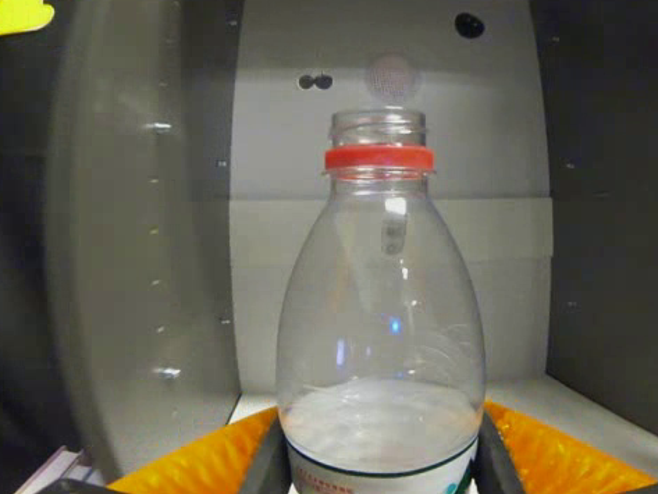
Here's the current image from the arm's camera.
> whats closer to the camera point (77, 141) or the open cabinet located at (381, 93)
point (77, 141)
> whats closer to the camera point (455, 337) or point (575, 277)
point (455, 337)
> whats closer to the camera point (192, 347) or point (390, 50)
point (192, 347)
